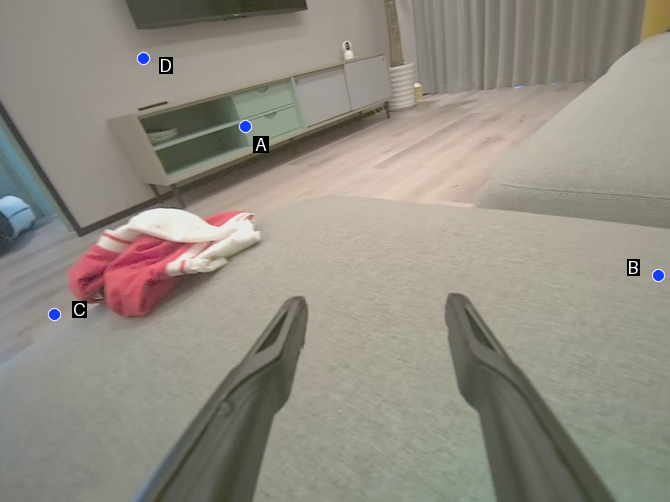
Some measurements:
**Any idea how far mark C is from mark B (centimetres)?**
158.4

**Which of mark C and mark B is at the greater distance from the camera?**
mark C

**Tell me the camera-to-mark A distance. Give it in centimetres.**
218.8

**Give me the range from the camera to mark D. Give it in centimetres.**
206.4

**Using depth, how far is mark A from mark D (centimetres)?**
62.3

